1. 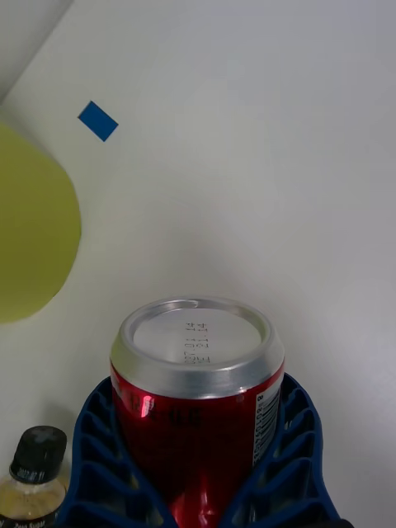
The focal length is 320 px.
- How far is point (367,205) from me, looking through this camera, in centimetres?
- 20.9 cm
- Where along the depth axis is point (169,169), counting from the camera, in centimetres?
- 24.9 cm
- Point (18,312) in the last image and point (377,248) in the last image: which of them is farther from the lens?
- Point (18,312) in the last image
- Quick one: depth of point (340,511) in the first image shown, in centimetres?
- 19.5 cm
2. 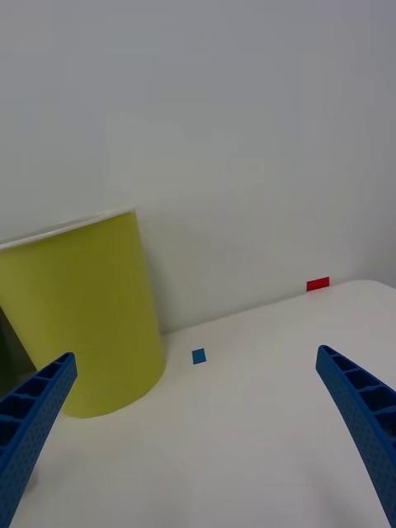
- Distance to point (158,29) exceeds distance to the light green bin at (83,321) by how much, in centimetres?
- 8.0 cm
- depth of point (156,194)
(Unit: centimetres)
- 49.9 cm
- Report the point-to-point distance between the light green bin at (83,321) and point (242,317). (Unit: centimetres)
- 28.8 cm
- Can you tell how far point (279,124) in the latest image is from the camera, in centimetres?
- 49.4 cm
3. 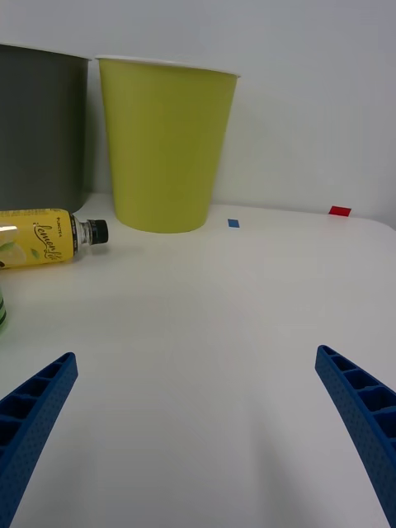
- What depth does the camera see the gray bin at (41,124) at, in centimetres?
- 42.9 cm
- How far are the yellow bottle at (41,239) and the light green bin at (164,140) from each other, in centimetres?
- 20.1 cm
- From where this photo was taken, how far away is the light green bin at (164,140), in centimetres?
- 42.8 cm
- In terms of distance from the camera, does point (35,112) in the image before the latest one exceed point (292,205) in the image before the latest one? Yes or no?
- No
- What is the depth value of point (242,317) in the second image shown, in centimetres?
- 55.5 cm
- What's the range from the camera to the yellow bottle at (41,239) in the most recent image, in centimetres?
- 35.6 cm
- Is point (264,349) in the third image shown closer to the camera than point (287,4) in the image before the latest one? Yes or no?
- Yes
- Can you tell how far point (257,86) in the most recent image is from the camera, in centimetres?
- 55.5 cm
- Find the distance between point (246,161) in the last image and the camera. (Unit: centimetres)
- 62.7 cm
